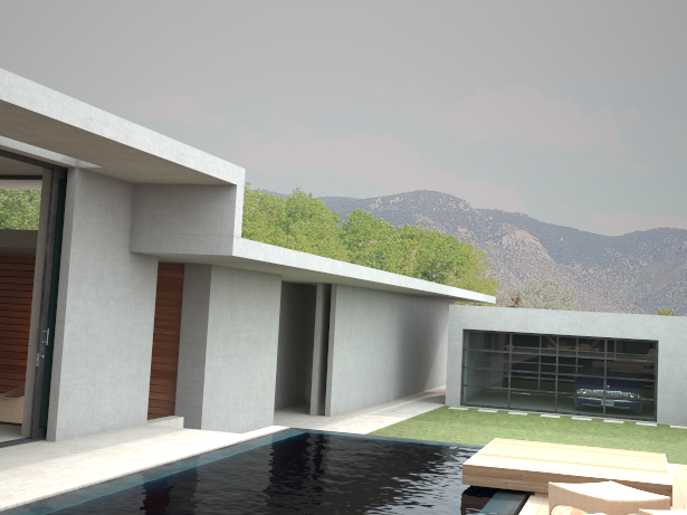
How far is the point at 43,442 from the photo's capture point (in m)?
11.5

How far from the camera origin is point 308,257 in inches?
618

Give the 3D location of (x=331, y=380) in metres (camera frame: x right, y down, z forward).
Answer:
(-0.28, 2.76, 22.36)

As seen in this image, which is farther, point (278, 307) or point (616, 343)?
point (616, 343)

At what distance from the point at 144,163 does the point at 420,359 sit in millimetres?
21380

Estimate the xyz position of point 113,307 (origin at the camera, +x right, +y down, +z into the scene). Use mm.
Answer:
(-2993, 652, 12786)

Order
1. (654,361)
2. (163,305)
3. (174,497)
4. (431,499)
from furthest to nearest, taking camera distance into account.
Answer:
1. (654,361)
2. (163,305)
3. (431,499)
4. (174,497)

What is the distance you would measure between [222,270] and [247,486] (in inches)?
276

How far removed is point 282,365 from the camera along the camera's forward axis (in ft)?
77.1

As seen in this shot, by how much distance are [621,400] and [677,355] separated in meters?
1.86

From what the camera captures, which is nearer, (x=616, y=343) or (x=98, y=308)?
(x=98, y=308)

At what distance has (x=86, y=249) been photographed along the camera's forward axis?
12.1 meters

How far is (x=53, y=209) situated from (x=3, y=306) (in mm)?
6137

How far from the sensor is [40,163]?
1140 centimetres

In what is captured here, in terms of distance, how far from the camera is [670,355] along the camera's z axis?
26.1 m

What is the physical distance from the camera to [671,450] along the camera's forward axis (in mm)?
19881

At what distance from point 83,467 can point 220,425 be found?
6.40 meters

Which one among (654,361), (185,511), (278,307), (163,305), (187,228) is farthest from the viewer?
(654,361)

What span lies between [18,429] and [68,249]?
7.94ft

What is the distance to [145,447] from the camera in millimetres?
11625

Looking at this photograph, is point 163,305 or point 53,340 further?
point 163,305

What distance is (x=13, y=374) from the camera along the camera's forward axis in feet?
55.7

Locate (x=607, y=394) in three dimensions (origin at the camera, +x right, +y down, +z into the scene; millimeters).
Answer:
(6974, 3627, 26581)
